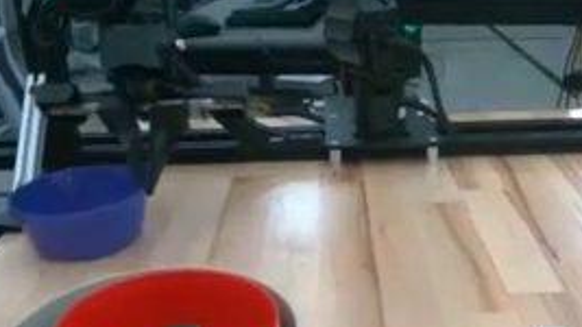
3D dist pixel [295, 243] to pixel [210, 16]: 81cm.
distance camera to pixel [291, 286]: 53cm.
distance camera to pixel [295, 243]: 60cm.
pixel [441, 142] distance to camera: 79cm.
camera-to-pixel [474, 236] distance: 60cm.
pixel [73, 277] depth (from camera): 56cm.
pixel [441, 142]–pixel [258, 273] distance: 32cm.
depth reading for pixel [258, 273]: 55cm.
